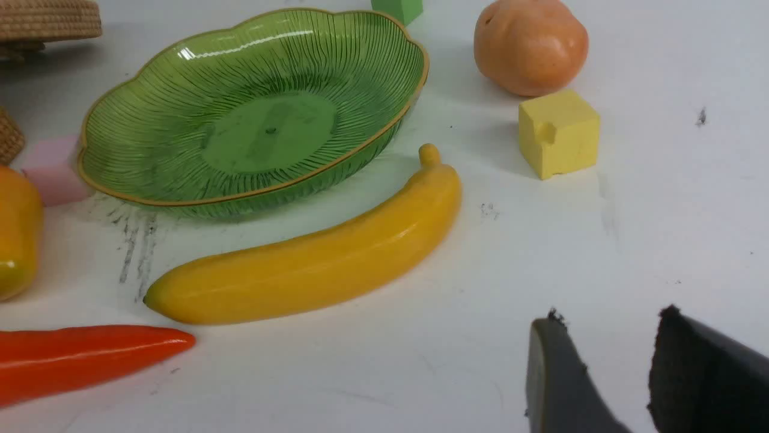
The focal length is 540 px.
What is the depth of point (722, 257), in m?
0.27
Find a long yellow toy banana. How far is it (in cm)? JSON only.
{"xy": [312, 264], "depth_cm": 26.6}
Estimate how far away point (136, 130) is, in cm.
41.4
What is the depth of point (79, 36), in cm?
53.4
